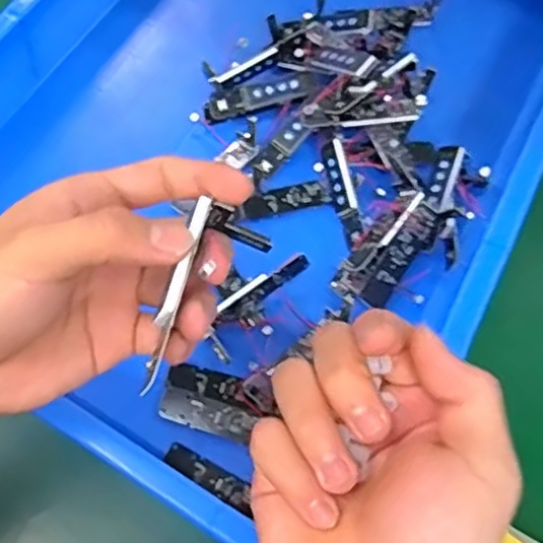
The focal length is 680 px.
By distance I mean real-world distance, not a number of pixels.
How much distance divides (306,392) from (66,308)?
0.099 metres

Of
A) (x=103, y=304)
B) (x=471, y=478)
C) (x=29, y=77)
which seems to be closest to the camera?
(x=471, y=478)

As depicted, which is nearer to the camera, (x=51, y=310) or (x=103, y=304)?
(x=51, y=310)

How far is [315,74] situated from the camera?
0.502 m

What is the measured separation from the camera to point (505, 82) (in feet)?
1.854

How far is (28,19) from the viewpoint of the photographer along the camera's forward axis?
0.463 m

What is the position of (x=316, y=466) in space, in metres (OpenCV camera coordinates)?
(0.014, 0.068, 0.251)

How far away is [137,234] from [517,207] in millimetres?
275

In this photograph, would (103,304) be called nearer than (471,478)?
No

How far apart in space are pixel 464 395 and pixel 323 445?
5.1 centimetres

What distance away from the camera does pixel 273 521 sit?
0.259 metres

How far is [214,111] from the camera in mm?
500

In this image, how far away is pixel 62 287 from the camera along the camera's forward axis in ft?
0.766

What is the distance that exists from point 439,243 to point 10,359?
0.310 meters

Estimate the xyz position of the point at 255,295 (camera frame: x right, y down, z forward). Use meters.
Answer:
(-0.012, 0.014, 0.429)

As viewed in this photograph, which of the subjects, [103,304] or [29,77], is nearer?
[103,304]

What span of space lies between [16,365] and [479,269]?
262 millimetres

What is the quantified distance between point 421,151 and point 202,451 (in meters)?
0.269

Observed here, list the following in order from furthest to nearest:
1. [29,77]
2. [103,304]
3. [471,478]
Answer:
[29,77] → [103,304] → [471,478]

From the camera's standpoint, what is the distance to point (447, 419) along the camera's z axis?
0.827 feet

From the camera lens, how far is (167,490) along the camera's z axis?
0.335 metres

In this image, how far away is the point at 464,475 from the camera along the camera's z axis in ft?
0.766

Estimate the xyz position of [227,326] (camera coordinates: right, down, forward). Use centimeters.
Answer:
(-3.0, 3.4, 43.2)
